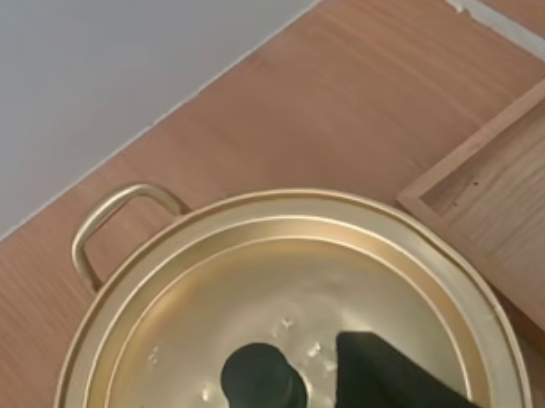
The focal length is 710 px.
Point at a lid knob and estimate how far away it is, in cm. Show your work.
Pixel: (264, 385)
Opposite edges: (230, 407), (298, 373)
Apparent size = sqrt((298 - 230)^2 + (407 - 373)^2) = 76 px
Physical size ≈ 2.5 cm
Depth = focal length * physical size / apparent size = 710 * 2.5 / 76 = 23.4 cm
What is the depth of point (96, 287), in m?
0.297
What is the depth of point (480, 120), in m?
0.370
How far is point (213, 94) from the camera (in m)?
0.430
